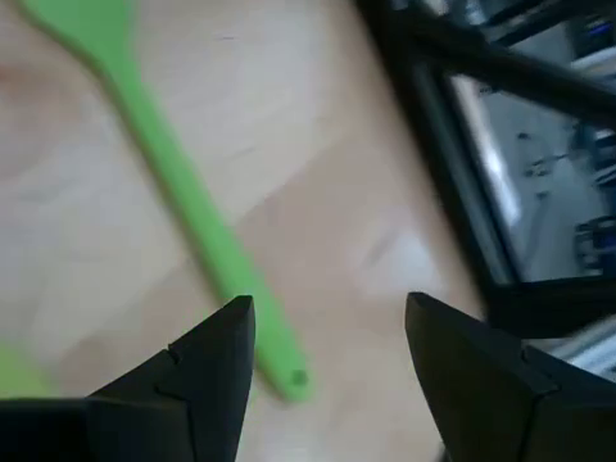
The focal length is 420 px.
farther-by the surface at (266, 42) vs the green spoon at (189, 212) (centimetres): 5.4
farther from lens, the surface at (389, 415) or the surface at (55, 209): surface at (389, 415)
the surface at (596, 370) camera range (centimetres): 26.7
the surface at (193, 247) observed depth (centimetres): 14.2
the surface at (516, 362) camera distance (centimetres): 6.9
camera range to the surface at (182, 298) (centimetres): 13.5
